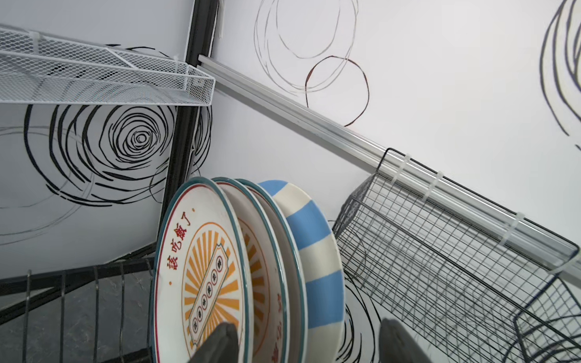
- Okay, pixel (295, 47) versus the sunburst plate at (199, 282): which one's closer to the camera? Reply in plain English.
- Of pixel (295, 47) and the sunburst plate at (199, 282), the one in front from the camera's view is the sunburst plate at (199, 282).
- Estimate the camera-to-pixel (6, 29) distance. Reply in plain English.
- Pixel (6, 29) has a depth from the camera of 326 mm.
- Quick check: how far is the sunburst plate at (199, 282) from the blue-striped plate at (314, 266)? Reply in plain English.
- The distance from the sunburst plate at (199, 282) to the blue-striped plate at (314, 266) is 111 mm.
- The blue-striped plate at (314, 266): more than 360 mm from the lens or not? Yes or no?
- no
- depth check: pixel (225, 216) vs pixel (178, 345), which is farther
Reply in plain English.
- Of the two, pixel (225, 216) and pixel (178, 345), the farther is pixel (178, 345).
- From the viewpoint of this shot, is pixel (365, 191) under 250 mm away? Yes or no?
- no
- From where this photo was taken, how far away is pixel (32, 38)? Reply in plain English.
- Relative to the camera, pixel (32, 38) sits at a depth of 343 mm.
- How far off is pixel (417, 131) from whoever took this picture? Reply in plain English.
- The camera sees pixel (417, 131) at a depth of 403 mm.
